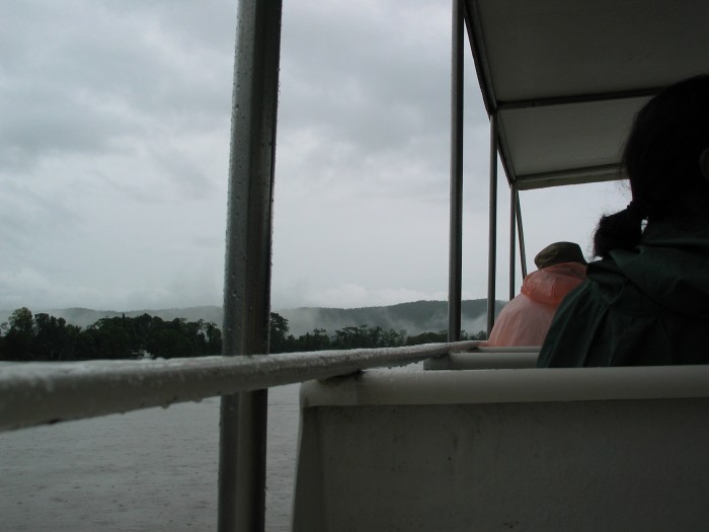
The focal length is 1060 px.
Guess how far the person wearing poncho near <540, 296> is from the lens. Reply in plain English. Depth: 4.39 m.
